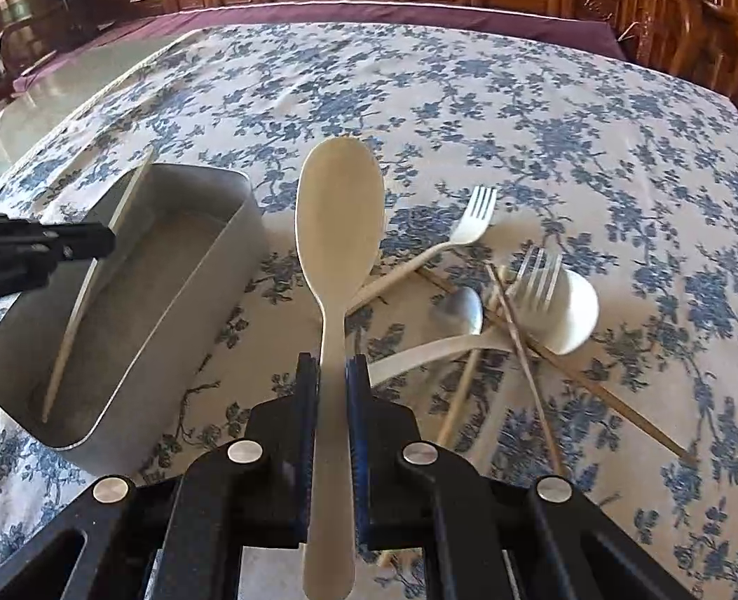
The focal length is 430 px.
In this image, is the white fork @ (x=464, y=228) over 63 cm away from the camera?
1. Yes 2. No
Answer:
2. No
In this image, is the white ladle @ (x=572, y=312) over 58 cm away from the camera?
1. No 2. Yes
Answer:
1. No
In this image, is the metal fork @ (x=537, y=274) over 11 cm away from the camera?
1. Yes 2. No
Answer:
1. Yes
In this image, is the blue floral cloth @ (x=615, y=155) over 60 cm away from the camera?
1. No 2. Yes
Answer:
1. No
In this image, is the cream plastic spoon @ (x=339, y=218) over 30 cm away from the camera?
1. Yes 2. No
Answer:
2. No
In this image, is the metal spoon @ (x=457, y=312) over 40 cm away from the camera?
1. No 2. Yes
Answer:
1. No
